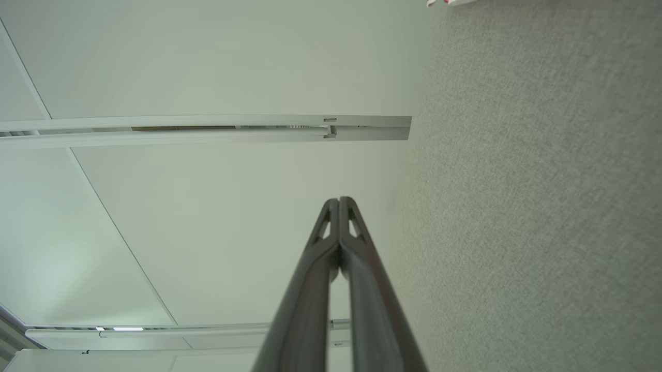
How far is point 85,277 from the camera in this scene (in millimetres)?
1076

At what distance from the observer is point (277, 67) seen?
2.072ft

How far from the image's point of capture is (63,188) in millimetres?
820

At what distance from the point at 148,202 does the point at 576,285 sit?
3.441 ft

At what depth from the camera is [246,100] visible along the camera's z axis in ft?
2.22

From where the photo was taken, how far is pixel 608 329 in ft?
0.40

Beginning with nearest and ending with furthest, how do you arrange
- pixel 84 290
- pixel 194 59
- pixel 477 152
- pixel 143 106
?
1. pixel 477 152
2. pixel 194 59
3. pixel 143 106
4. pixel 84 290

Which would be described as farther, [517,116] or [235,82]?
[235,82]

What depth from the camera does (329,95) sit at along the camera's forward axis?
674 millimetres

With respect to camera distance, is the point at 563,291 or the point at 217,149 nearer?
the point at 563,291

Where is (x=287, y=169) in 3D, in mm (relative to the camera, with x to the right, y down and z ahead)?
(-134, -50, 806)

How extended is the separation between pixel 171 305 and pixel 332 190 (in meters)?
1.00

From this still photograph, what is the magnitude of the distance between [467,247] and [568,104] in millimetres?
145

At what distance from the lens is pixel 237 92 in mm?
663

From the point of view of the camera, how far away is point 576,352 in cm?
13.9

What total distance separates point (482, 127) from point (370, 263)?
202 millimetres

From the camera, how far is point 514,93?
183 millimetres

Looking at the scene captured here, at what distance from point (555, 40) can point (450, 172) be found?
0.14m

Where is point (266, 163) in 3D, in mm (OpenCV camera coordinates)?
(-198, -67, 793)

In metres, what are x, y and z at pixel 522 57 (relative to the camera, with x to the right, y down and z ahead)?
(0.135, -0.090, 0.174)

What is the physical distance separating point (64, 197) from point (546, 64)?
125.7cm

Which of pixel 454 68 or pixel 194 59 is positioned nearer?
pixel 454 68

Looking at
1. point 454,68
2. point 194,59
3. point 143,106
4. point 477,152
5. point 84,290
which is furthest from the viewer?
point 84,290
